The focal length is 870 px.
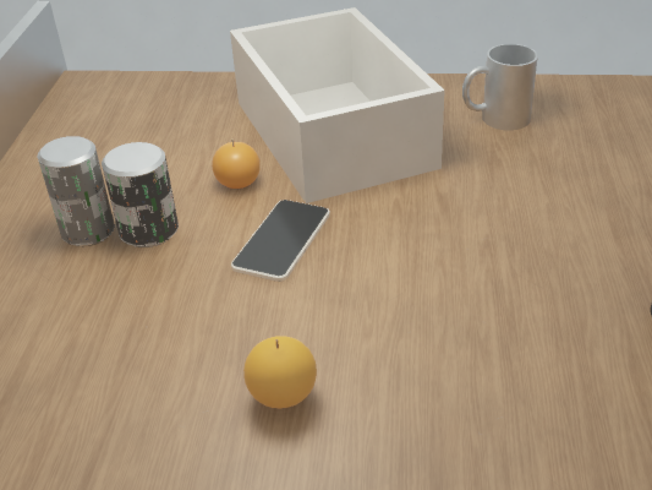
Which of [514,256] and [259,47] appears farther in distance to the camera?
[259,47]

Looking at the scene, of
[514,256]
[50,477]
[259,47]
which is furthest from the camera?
[259,47]

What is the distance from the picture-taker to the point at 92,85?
143.8 centimetres

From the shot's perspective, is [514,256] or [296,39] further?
[296,39]

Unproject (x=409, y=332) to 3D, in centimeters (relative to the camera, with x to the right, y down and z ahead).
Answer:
(9.1, 9.5, 93.9)

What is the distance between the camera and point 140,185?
102.5cm

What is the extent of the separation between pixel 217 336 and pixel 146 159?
0.236 m

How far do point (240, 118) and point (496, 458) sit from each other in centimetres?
72.3

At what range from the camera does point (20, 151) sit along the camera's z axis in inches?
50.39

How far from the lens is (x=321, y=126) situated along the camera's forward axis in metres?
1.085

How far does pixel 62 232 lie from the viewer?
108.2 cm

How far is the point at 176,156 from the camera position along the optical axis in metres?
1.251

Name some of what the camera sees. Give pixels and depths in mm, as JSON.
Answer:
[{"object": "can", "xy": [76, 190], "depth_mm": 1037}, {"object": "phone", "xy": [280, 240], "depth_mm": 1068}, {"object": "mug", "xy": [505, 86], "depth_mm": 1229}]

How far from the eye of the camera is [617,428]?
81.7cm

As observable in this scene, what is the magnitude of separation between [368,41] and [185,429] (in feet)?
2.252

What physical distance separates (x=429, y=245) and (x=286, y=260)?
0.177 meters

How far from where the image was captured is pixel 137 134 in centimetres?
130.6

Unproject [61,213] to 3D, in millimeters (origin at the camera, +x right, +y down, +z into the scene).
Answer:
(-316, -37, 1060)
